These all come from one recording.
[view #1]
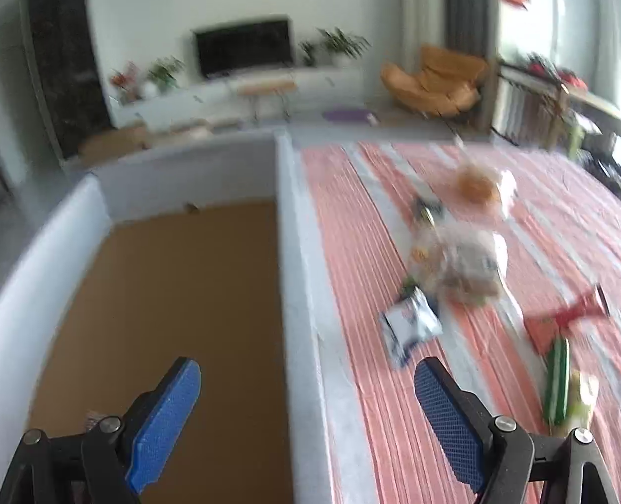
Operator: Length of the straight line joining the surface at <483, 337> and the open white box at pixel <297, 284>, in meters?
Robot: 0.200
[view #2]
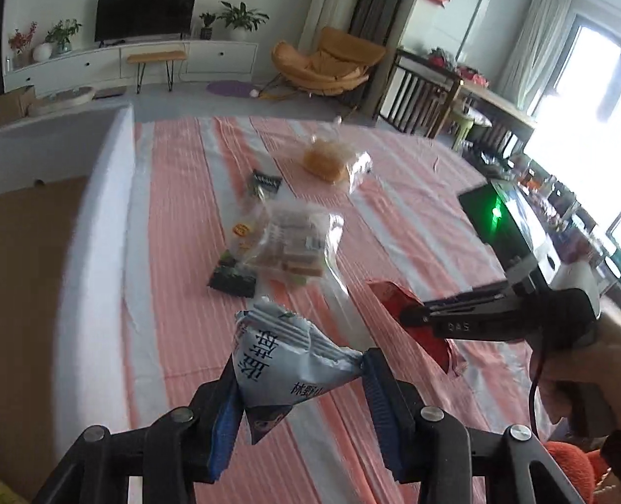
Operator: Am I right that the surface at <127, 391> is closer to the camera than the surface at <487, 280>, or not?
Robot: Yep
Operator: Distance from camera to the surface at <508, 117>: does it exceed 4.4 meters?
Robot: Nope
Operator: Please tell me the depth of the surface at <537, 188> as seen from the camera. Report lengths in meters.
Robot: 0.940
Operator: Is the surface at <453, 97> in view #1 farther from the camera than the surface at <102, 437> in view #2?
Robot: Yep
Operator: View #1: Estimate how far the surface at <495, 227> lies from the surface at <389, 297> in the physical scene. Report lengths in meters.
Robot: 0.222
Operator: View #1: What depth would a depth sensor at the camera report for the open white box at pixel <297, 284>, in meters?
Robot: 0.183
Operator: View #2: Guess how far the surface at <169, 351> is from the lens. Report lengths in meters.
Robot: 0.226
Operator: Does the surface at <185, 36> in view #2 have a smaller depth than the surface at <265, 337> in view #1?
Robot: Nope
